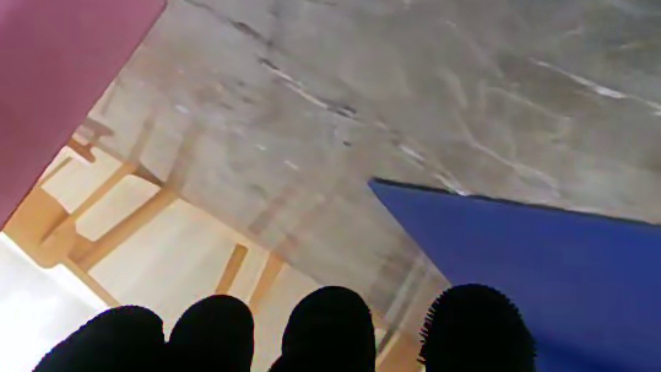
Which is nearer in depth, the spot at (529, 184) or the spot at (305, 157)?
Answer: the spot at (529, 184)
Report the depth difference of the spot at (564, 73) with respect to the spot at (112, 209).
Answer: about -46.1 cm
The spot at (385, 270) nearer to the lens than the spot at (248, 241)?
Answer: yes
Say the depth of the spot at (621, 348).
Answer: about 23.1 cm
